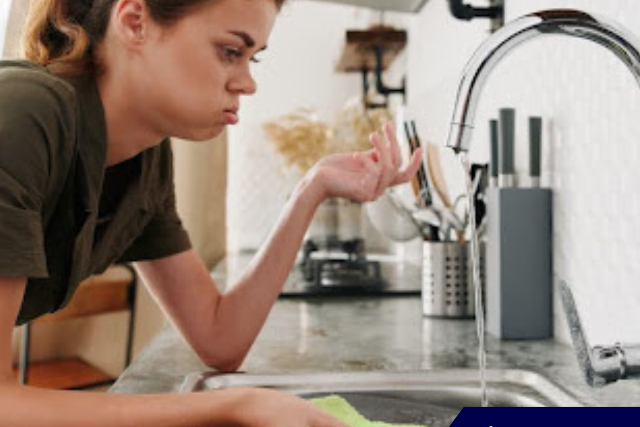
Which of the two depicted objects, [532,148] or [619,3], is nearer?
[619,3]

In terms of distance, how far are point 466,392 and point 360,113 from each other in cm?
188

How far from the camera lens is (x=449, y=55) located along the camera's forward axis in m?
2.14

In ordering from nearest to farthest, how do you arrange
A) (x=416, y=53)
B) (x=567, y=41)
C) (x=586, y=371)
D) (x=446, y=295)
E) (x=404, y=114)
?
(x=586, y=371) < (x=567, y=41) < (x=446, y=295) < (x=404, y=114) < (x=416, y=53)

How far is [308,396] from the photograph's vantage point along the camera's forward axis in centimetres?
103

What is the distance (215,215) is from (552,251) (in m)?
1.80

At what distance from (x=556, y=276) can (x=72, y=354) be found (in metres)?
2.22

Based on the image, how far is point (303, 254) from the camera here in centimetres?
226

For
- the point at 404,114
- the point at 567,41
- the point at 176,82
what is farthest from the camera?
the point at 404,114

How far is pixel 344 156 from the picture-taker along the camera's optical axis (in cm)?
129

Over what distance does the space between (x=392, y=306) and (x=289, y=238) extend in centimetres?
46

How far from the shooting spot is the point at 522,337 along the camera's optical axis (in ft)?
4.01

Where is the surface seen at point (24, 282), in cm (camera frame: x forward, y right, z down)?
(74, -25, 6)

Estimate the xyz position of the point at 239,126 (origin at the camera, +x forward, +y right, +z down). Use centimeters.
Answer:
(336, -31, -33)

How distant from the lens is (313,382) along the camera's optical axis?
1.07 m

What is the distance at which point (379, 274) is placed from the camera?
1964mm

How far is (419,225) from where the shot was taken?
158cm

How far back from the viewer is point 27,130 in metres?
0.76

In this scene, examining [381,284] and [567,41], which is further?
[381,284]

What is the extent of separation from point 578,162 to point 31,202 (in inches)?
27.9

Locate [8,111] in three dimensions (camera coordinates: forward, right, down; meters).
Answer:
(0.76, -0.27, -0.09)

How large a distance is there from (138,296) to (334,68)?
1.12 m

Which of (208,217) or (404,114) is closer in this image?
(404,114)
